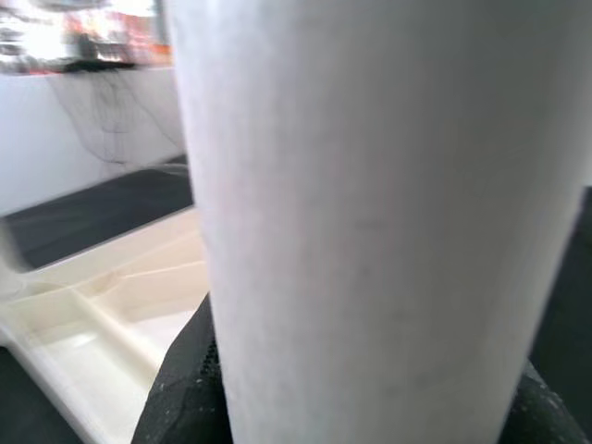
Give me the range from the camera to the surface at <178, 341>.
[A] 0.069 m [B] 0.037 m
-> A
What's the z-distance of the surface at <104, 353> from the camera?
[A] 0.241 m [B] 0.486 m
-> A
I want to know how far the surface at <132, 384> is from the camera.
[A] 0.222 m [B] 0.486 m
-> A
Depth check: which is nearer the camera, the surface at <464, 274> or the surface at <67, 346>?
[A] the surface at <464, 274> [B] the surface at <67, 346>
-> A
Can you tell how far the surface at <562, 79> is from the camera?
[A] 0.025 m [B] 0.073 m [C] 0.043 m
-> C
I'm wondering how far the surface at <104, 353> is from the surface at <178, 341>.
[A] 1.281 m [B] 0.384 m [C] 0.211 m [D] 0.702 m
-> C
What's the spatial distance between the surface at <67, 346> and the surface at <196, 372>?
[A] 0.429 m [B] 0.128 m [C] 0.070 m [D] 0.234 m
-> D
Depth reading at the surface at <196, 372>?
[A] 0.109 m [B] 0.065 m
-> B
